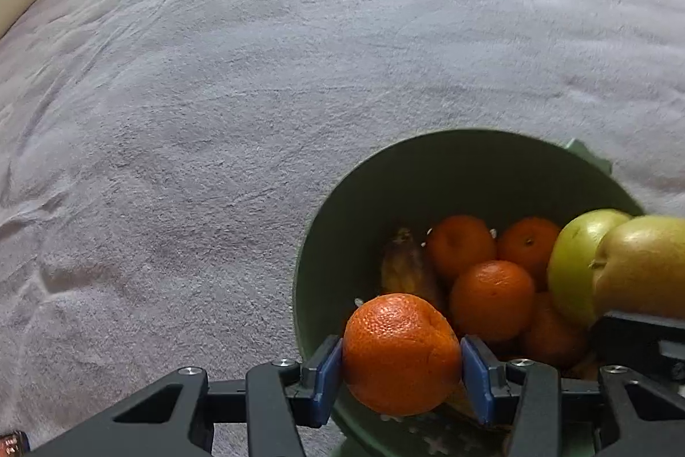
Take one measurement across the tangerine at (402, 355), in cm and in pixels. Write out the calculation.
True span ≈ 4.1 cm
Edge pixels: (402, 293), (402, 416)
Span in pixels = 416 − 293 = 123 px
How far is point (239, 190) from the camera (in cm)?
30.3
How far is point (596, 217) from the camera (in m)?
0.19
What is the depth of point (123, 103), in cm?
37.6
